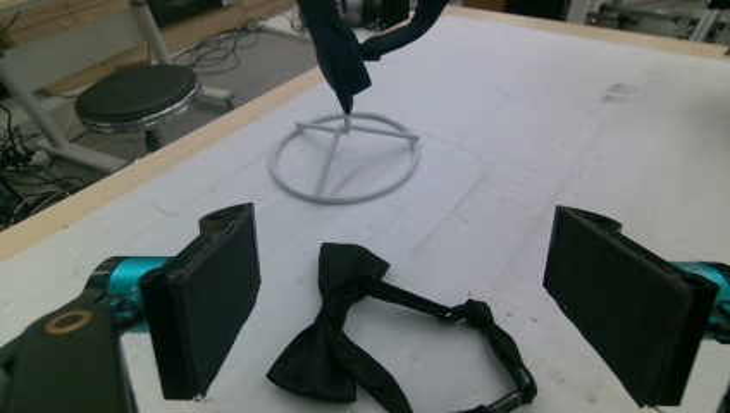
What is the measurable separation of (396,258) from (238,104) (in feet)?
5.675

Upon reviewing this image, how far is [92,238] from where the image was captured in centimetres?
28.8

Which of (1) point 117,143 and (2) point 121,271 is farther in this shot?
(1) point 117,143

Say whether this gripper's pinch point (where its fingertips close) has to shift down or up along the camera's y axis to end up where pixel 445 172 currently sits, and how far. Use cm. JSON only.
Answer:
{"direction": "up", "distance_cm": 3.4}

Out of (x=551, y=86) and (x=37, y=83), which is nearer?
(x=551, y=86)

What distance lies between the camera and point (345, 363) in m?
0.193

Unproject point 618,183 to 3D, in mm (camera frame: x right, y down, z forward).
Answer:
(204, -17, 296)

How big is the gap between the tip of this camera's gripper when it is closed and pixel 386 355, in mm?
122

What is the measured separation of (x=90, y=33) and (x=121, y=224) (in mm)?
1634

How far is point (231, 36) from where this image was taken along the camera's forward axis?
2480 mm

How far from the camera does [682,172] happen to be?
0.300 metres

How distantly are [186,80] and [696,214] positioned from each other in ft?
3.639

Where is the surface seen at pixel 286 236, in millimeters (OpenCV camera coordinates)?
(-57, 23, 277)

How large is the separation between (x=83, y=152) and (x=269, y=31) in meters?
1.487

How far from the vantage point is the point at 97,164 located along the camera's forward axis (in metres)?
1.378

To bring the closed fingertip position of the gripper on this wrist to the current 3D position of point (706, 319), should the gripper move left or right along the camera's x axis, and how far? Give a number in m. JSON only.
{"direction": "right", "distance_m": 0.046}

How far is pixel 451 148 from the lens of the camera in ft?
1.123

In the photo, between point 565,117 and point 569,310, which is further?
point 565,117

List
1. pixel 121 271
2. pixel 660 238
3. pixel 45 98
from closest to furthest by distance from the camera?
pixel 121 271, pixel 660 238, pixel 45 98

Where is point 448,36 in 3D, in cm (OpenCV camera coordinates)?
(12.3, -24.5, 54.0)

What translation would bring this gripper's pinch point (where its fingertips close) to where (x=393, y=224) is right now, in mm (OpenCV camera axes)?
(11, 8, 167)

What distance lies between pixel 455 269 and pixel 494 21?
0.486 m

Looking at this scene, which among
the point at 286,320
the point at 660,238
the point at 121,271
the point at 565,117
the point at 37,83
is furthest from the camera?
the point at 37,83

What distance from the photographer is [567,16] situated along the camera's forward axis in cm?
177.2

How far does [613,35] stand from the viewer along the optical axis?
21.89 inches

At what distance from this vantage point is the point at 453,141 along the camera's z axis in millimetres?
350

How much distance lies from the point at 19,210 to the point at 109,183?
4.185 feet
